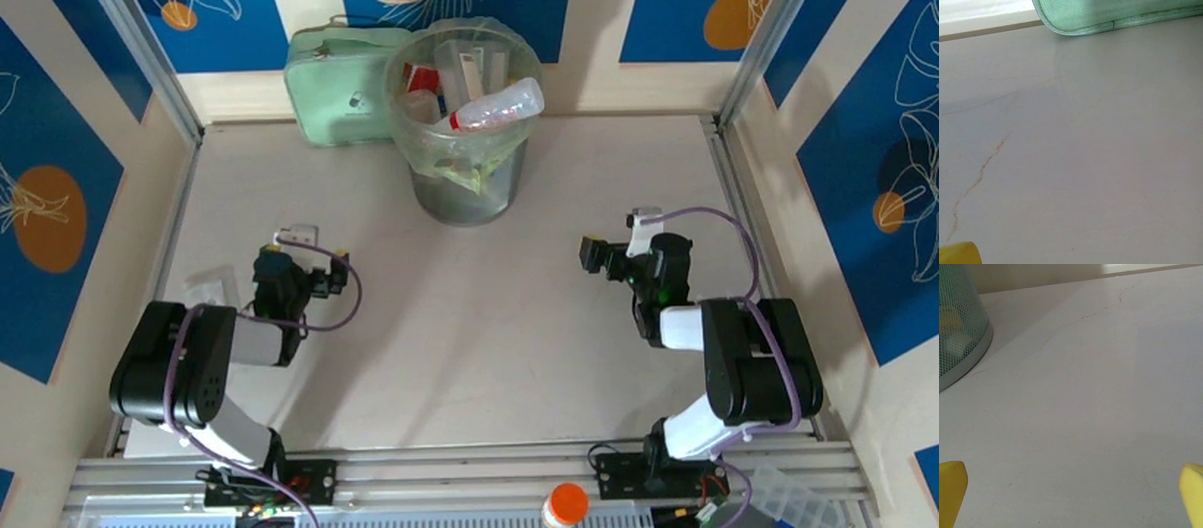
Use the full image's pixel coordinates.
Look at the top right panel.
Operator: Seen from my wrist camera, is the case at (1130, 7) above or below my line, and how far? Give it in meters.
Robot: Up by 0.091 m.
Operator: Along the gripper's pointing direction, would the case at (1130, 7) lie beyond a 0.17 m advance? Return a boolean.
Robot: True
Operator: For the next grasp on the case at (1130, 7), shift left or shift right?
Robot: Right.
